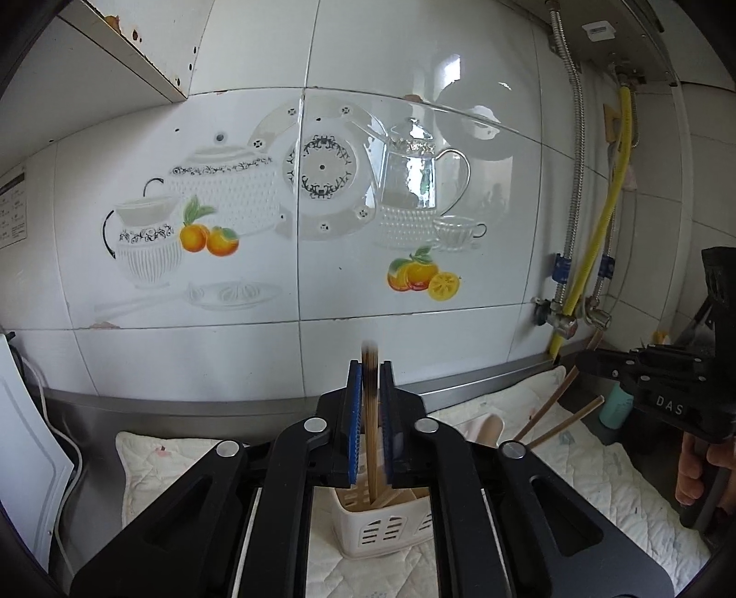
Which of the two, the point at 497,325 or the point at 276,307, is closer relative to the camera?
the point at 276,307

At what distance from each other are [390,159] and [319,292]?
0.161m

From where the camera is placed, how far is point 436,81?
0.251 metres

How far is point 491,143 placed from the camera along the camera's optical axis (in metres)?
0.297

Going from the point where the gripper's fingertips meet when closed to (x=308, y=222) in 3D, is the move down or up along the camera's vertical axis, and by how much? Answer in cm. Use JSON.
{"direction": "up", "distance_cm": 11.0}

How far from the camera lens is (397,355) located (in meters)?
0.363

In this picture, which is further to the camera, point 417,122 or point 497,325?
point 497,325

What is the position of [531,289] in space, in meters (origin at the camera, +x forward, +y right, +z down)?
(0.399, 0.254, -0.013)

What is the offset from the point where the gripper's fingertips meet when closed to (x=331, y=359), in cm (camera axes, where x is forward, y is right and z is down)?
(20.5, -4.8, 4.0)

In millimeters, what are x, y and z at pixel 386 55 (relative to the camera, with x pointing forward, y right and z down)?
(226, 17, -265)

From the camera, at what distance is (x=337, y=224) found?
0.283 metres

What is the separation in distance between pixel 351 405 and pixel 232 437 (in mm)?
312

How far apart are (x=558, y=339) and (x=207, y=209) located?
583 millimetres

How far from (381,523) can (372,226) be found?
29.1cm

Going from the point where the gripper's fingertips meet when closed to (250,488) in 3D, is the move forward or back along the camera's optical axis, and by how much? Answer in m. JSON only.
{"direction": "back", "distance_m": 0.072}

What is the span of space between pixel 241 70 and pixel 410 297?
1.057 ft

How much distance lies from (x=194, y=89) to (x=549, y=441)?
706 millimetres

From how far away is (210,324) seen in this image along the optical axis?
0.907ft

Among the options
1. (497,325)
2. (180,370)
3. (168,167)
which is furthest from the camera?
(497,325)

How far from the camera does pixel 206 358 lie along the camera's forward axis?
28.7 cm

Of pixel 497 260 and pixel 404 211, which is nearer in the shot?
pixel 404 211

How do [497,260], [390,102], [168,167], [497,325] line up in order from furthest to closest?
[497,325] > [497,260] > [390,102] > [168,167]

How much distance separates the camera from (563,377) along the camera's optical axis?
0.468 metres

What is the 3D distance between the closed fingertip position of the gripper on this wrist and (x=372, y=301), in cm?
19.6

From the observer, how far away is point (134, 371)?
0.261 meters

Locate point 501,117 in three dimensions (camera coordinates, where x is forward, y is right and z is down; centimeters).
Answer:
(28.7, 17.1, -23.5)

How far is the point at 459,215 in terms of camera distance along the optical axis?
31.9cm
